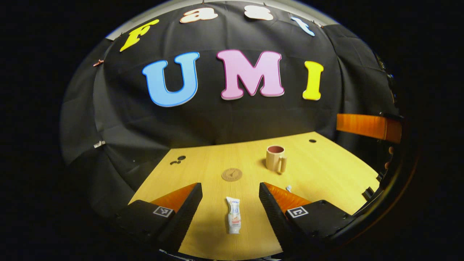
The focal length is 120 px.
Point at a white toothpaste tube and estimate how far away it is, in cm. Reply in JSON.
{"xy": [233, 215], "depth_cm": 24.7}
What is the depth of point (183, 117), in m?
0.60
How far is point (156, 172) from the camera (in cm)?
47.2
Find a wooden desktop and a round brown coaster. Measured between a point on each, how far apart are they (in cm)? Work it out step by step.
Wooden desktop: at (326, 174), depth ≈ 33.7 cm
Round brown coaster: at (232, 175), depth ≈ 45.0 cm
Offset across the image ≈ 39.2 cm
Depth offset = 45.0 − 33.7 = 11.3 cm
Total distance = √(offset across the image² + depth offset²) = √(39.2² + 11.3²) = 40.8 cm
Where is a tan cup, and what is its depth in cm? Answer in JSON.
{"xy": [276, 158], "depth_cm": 42.4}
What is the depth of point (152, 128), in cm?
59.1
